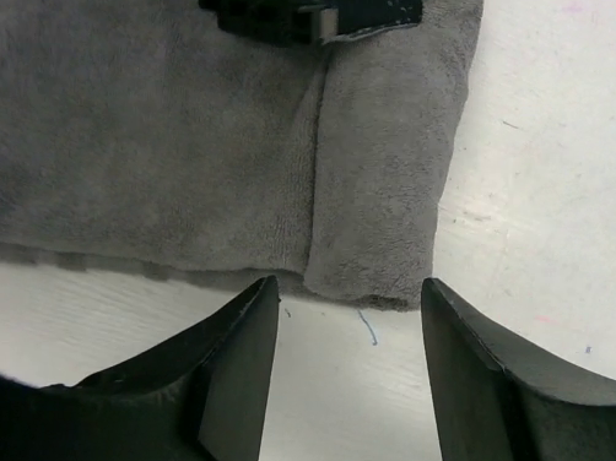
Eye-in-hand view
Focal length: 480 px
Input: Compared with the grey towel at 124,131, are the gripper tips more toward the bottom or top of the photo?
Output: bottom
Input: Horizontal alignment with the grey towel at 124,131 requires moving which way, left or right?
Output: left
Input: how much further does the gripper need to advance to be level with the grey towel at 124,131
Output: 0.104 m
